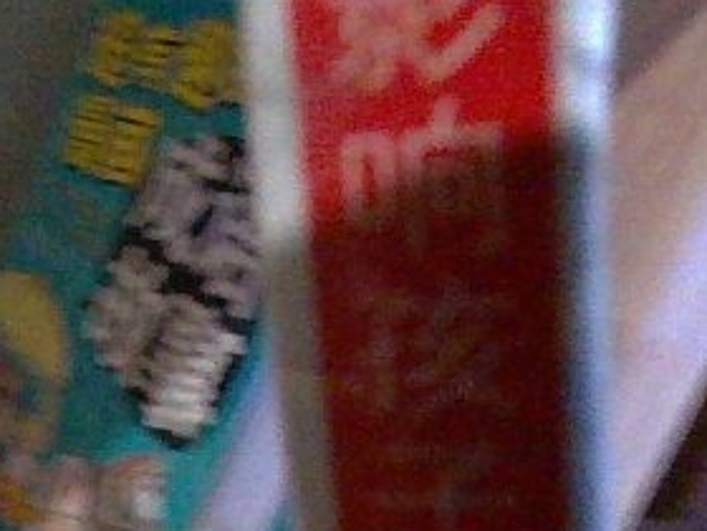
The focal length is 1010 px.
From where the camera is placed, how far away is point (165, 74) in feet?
1.050

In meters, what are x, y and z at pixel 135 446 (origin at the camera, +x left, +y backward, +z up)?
(0.065, -0.293, -0.054)

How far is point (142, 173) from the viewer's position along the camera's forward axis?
31.6 cm

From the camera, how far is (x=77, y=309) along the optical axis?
1.072 feet

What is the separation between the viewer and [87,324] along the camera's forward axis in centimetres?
32.1

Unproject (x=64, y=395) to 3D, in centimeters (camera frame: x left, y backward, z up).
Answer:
(9.6, -32.5, -4.3)

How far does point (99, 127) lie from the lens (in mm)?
341

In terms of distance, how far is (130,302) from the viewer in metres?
0.307

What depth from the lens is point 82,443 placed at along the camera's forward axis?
31.3 centimetres

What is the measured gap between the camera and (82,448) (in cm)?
31.3

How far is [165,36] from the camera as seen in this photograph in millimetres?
326

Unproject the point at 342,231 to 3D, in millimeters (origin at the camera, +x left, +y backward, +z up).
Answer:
(1, -52, 2)
